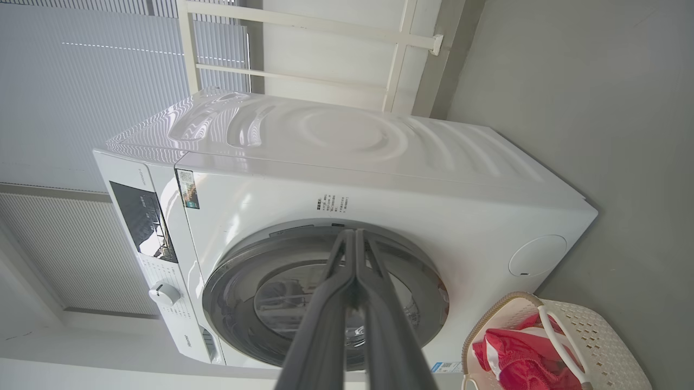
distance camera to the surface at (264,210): 43.3 cm
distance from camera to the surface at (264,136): 51.1 cm
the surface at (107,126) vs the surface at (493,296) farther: the surface at (107,126)
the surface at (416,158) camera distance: 51.4 cm
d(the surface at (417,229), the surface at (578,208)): 27.5 cm
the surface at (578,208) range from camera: 44.1 cm
